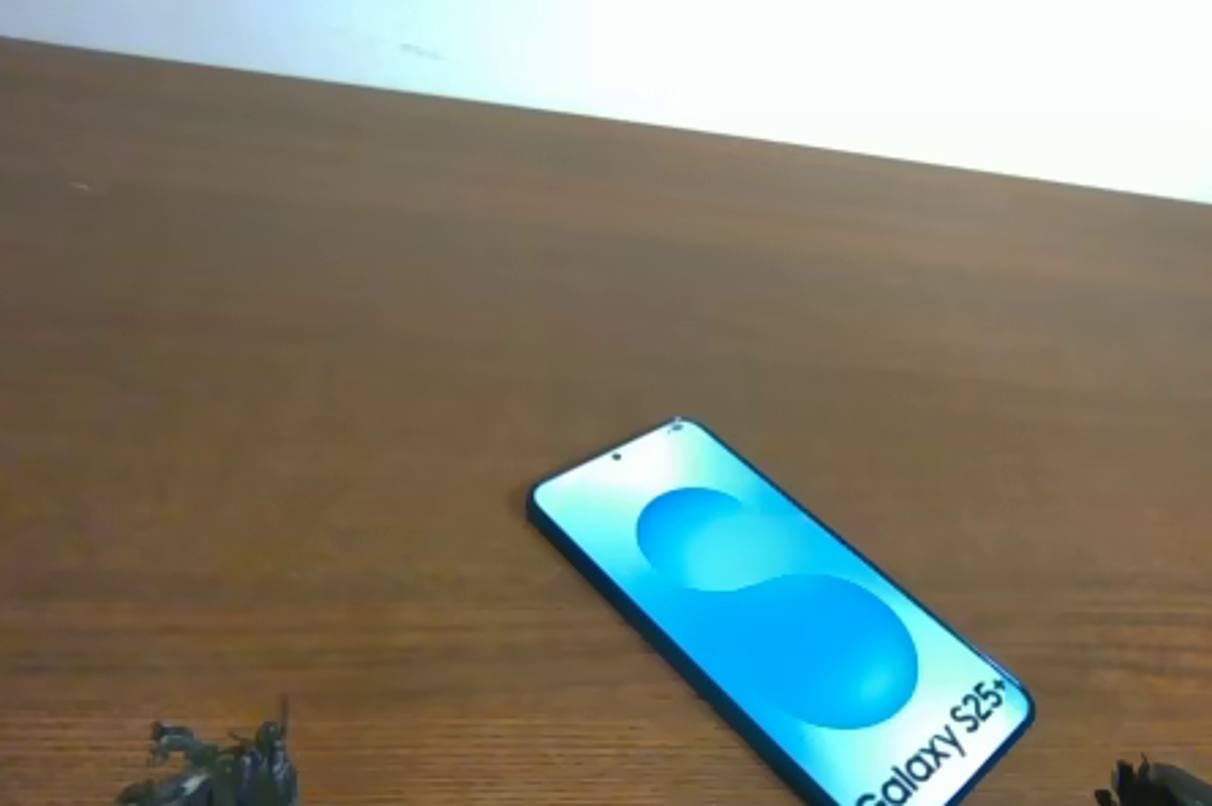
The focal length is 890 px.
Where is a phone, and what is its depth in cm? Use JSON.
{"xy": [864, 698], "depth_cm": 25.3}
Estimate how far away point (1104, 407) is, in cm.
40.9
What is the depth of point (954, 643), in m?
0.273
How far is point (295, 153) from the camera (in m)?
0.442
